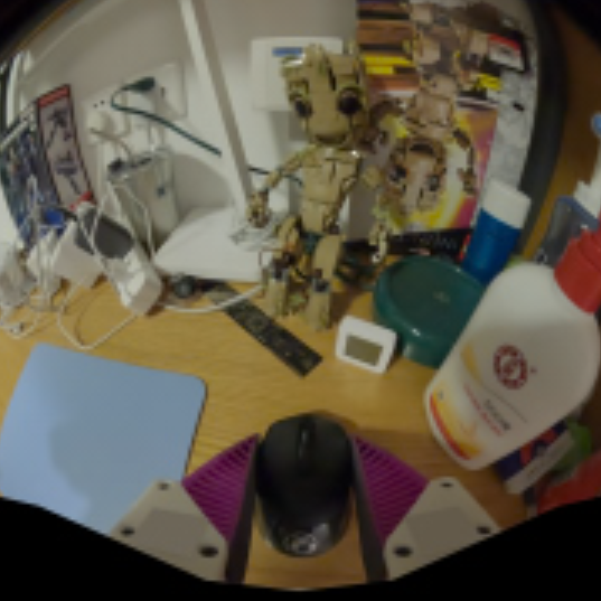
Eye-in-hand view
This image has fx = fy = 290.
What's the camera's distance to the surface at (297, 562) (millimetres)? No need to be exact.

130

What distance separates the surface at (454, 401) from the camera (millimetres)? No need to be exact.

159

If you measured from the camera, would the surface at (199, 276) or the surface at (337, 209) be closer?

surface at (337, 209)

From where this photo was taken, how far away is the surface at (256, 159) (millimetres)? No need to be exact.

341

